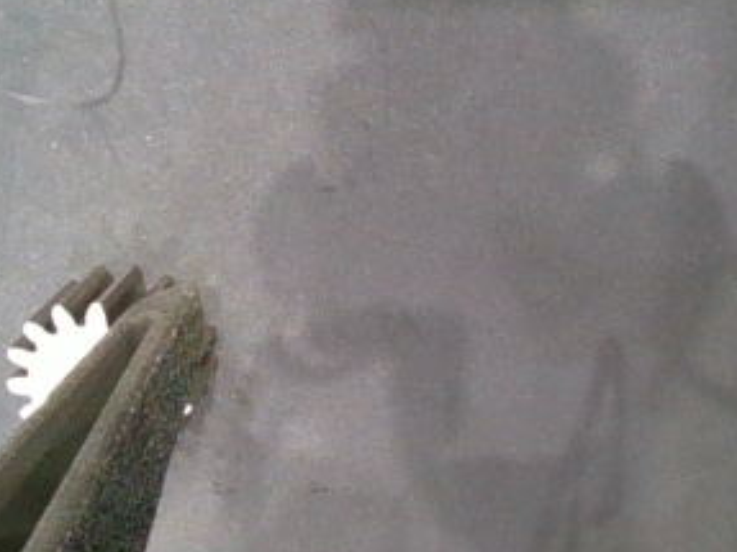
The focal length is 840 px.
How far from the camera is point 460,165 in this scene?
9.20 inches

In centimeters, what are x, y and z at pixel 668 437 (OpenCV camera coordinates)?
(9.7, 5.2, 25.8)

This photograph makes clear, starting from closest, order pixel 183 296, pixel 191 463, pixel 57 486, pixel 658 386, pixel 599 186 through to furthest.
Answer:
pixel 57 486, pixel 183 296, pixel 599 186, pixel 658 386, pixel 191 463

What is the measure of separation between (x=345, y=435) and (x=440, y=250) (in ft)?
0.230

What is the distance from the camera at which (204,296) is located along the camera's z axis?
254 millimetres

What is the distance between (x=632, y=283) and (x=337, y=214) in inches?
3.49

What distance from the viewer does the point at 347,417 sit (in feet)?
0.872

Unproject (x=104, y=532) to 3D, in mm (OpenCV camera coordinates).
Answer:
(-29, 28, 91)

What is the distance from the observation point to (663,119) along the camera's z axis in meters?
0.224

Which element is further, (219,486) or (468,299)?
(219,486)

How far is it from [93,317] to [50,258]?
1.49 inches

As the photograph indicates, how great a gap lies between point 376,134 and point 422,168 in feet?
0.051

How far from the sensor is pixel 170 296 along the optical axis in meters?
0.124

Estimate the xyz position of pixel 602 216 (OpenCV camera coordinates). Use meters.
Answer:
(0.067, -0.017, 0.235)

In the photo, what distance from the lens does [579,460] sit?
0.264 m

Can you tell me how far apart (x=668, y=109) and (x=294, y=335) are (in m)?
0.126

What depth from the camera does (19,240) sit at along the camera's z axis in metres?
0.254

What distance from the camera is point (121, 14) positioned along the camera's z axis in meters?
0.229

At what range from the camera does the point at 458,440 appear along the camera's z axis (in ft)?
0.870

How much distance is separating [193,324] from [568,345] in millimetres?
151

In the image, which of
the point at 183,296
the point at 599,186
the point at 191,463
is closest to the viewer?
the point at 183,296

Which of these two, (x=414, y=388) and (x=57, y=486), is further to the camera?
(x=414, y=388)

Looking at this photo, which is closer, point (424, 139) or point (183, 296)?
point (183, 296)
